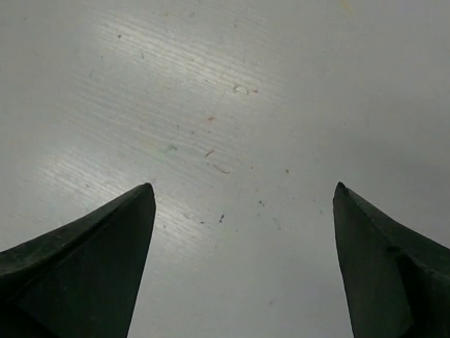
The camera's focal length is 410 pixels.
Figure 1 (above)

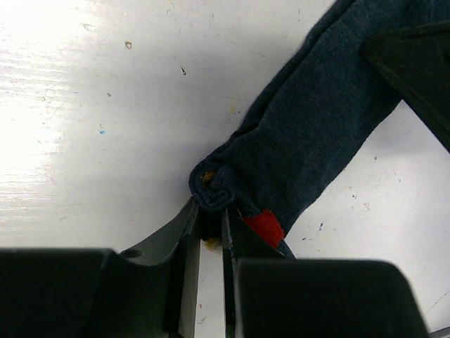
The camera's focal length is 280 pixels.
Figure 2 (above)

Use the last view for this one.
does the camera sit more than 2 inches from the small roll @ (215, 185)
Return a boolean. True
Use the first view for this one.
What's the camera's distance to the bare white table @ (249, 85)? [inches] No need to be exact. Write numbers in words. Twelve inches
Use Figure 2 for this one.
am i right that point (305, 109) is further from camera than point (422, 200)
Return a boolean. False
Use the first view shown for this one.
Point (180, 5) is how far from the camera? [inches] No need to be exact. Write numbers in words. Thirteen inches
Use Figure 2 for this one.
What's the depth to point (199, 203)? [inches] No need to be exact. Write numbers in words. Five inches
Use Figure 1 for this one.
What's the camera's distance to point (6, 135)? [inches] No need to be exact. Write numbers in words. Fourteen inches
